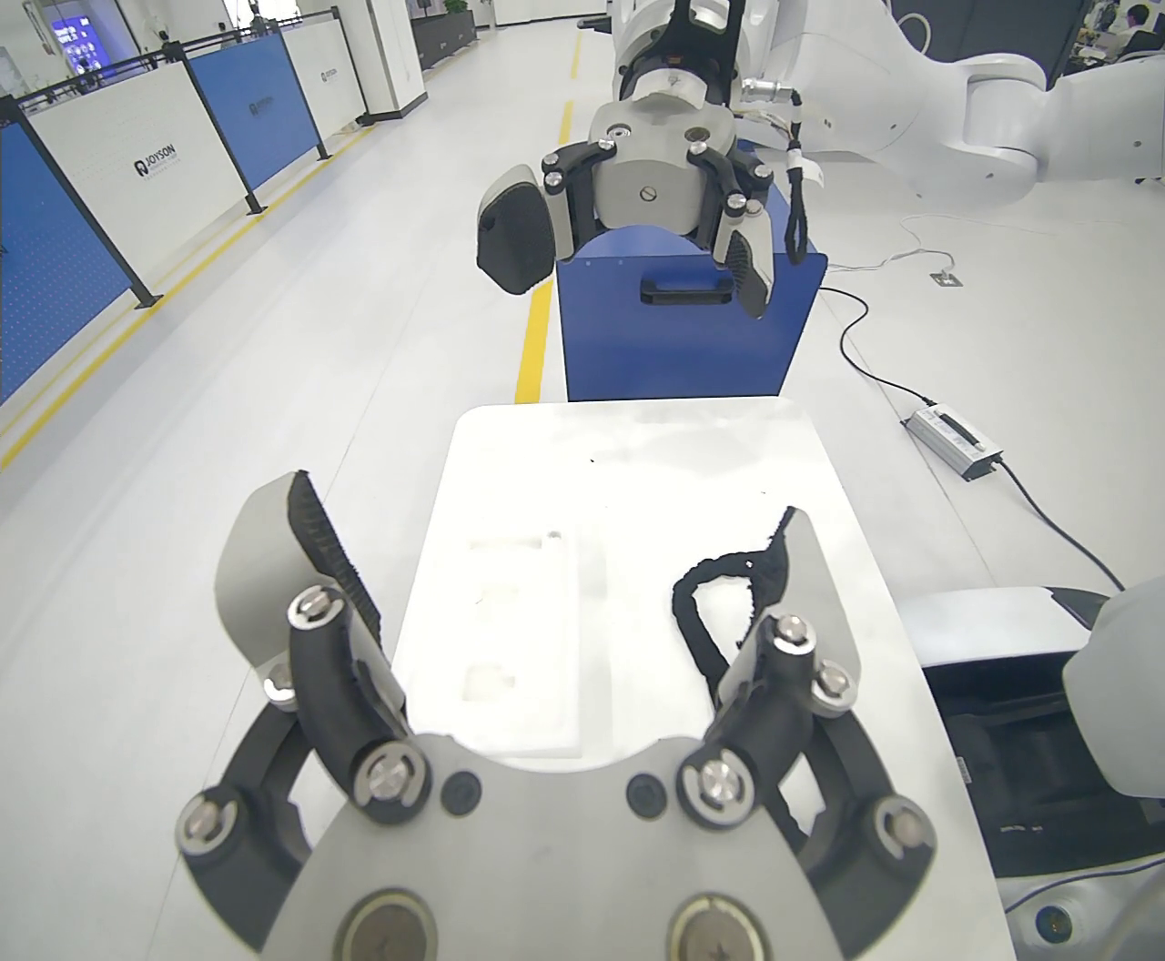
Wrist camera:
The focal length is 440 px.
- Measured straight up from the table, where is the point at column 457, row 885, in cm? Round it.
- About 44 cm.
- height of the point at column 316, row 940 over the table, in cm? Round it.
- About 44 cm.
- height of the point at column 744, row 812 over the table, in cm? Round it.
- About 44 cm.
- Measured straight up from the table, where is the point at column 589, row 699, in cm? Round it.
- About 0 cm.
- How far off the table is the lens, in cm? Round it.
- About 51 cm.
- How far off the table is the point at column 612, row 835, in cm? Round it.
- About 44 cm.
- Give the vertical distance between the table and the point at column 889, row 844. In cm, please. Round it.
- About 43 cm.
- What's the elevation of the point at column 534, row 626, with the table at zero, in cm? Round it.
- About 3 cm.
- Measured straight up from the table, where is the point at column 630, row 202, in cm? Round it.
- About 43 cm.
